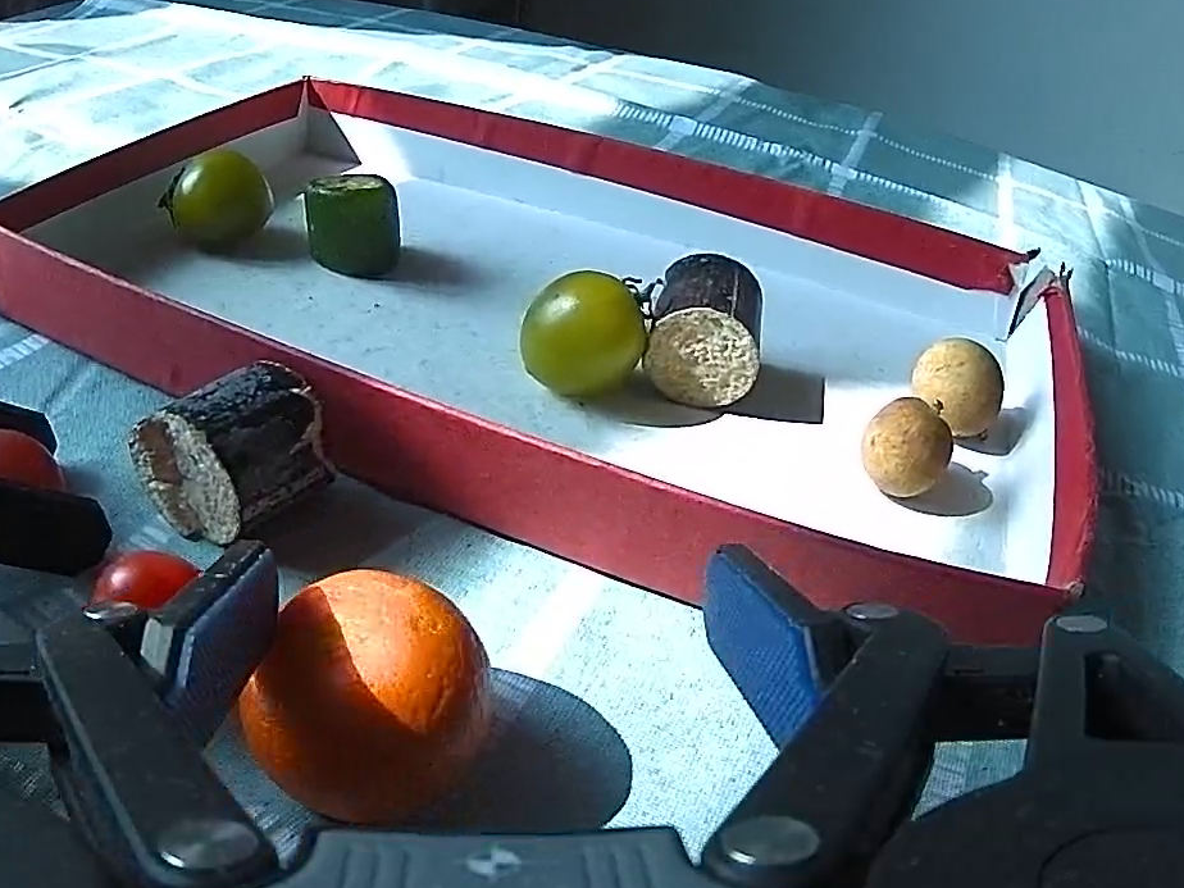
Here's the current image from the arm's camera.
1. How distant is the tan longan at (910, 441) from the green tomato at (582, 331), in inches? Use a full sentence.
The straight-line distance between the green tomato at (582, 331) and the tan longan at (910, 441) is 3.7 in.
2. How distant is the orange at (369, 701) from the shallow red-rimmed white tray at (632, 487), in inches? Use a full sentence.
The straight-line distance between the shallow red-rimmed white tray at (632, 487) and the orange at (369, 701) is 3.3 in.
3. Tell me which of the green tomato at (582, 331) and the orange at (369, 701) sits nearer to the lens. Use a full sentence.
In this photo, of the green tomato at (582, 331) and the orange at (369, 701), the one closer to the camera is the orange.
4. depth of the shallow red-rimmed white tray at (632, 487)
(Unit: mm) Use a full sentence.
Relative to the camera, the shallow red-rimmed white tray at (632, 487) sits at a depth of 195 mm.
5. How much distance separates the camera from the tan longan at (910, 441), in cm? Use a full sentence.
The tan longan at (910, 441) appears at a camera distance of 23.4 cm.
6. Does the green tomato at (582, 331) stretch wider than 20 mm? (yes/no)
yes
